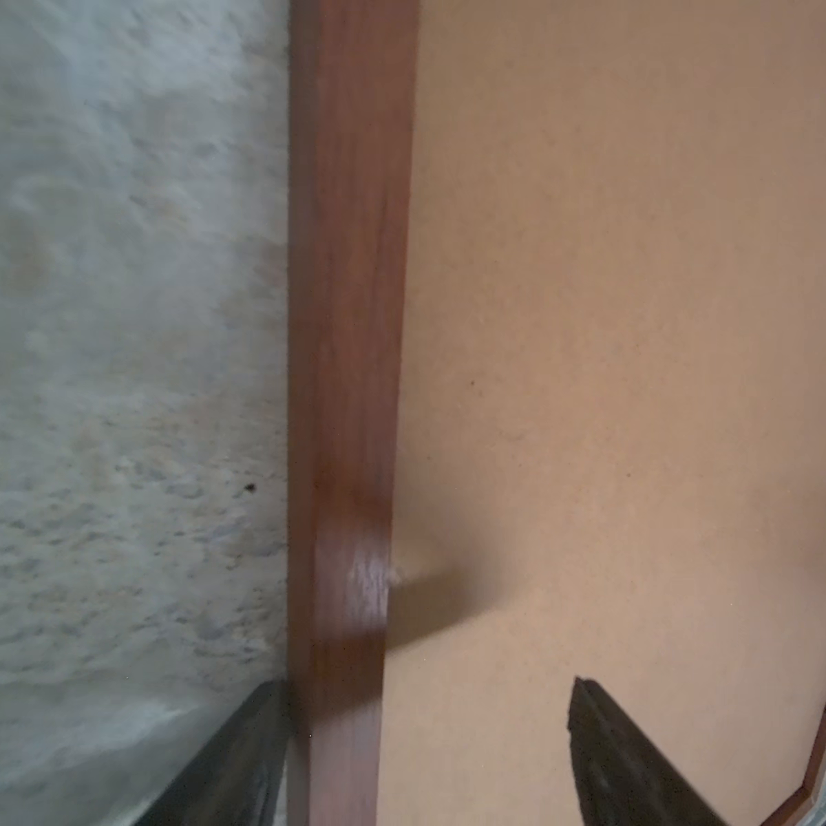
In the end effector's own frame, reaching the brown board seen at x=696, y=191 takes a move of 7 centimetres to the right, 9 centimetres up and 7 centimetres forward.
